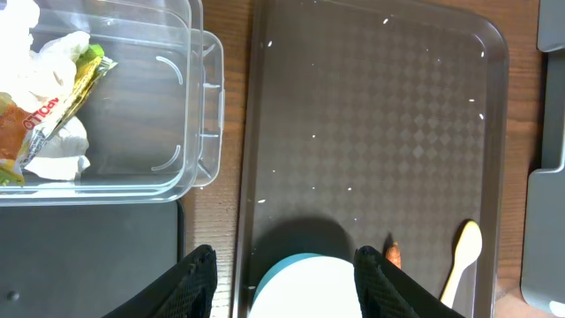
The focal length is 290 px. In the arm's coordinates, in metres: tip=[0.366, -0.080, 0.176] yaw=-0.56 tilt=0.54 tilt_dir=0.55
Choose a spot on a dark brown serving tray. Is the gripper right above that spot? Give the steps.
Dark brown serving tray: at (373, 162)
Spot straight below the gripper: (233, 199)
Gap right in the picture ≈ 0.147 m
Gap up in the picture ≈ 0.038 m
Picture right, in the arm's axes = (cos(yaw), sin(yaw)) = (cos(-0.56), sin(-0.56)) = (0.847, -0.531)
Picture up, in the arm's axes = (-sin(yaw), cos(yaw)) = (0.531, 0.847)
Move = gap right × picture right + gap up × picture up = 0.147 × (0.847, -0.531) + 0.038 × (0.531, 0.847) = (0.145, -0.046) m
New position = tip + move = (0.366, -0.080) + (0.145, -0.046) = (0.511, -0.126) m
Distance to move = √(0.145² + (-0.046)²) = 0.152 m
Lined up (within 0.02 m)? 0.152 ≥ 0.02, so no
